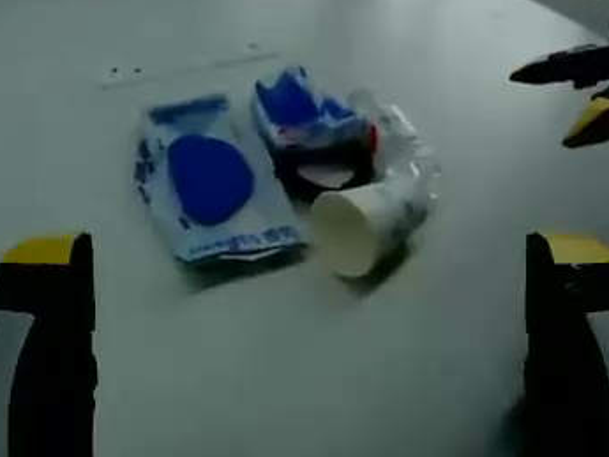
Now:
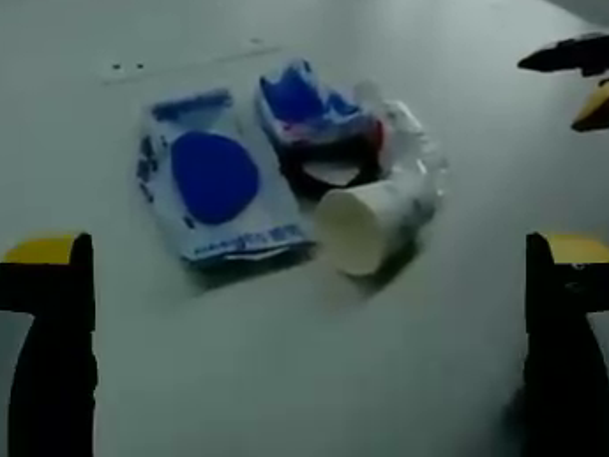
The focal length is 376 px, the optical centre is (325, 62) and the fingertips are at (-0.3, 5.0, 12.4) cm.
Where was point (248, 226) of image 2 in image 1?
[242, 228]
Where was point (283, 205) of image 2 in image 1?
[277, 207]
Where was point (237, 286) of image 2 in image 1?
[232, 286]
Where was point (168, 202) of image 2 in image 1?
[164, 203]
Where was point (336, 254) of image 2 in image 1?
[329, 256]
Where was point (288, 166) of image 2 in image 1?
[283, 169]
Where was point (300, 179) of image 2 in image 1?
[295, 181]
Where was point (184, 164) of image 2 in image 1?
[180, 167]
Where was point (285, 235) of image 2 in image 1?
[279, 236]
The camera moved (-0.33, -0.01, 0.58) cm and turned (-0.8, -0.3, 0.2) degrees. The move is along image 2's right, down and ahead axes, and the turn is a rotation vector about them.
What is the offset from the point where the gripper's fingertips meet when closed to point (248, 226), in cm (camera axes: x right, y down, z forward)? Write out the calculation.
Same point in image 1: (242, 228)
Lens distortion: too large to triangulate
Depth by eye ≈ 28.2 cm
Right of the camera ≈ -6.3 cm
Down from the camera ≈ 13.4 cm
Offset = (right, down, depth) - fingertips = (-6.3, 13.4, 28.2) - (-0.3, 5.0, 12.4) = (-6.0, 8.4, 15.8) cm
Between the fingers? no
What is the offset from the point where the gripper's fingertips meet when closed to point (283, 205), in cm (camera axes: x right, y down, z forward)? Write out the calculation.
Same point in image 1: (277, 207)
Lens distortion: small
With the camera's turn undone = (277, 207) rotated by (0.8, 0.3, -0.2) degrees = (280, 201)
Parallax in y = 201 - 205 = -4 px, too small to triangulate
Depth by eye ≈ 30.7 cm
Right of the camera ≈ -3.6 cm
Down from the camera ≈ 12.3 cm
Offset = (right, down, depth) - fingertips = (-3.6, 12.3, 30.7) - (-0.3, 5.0, 12.4) = (-3.3, 7.3, 18.3) cm
Between the fingers? no
